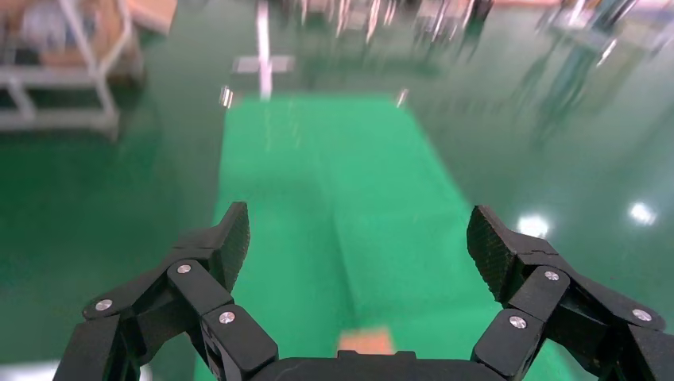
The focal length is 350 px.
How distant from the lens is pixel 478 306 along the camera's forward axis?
600 mm
